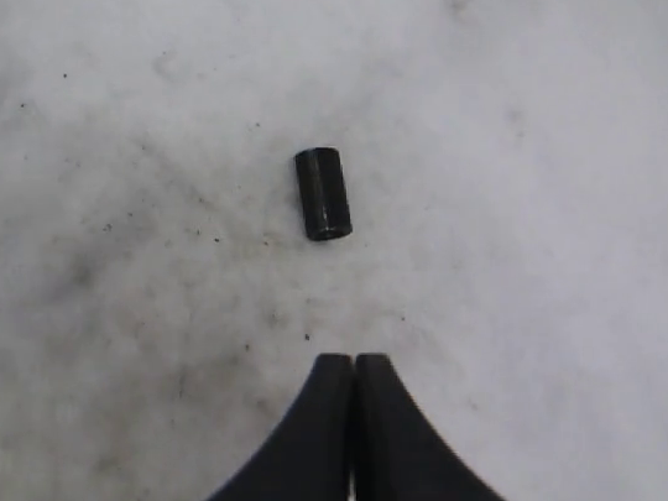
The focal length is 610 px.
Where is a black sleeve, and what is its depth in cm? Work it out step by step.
Position in the image: (323, 192)
Edges: (315, 147), (330, 239)
Span in pixels = √((330 - 315)² + (239 - 147)²) = 93 px
Actual span ≈ 3.5 cm
Distance = focal length · actual span / span in pixels = 610 · 3.5 / 93 = 23.0 cm
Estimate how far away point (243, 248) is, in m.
0.219
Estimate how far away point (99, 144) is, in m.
0.208
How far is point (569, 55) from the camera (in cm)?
31.9
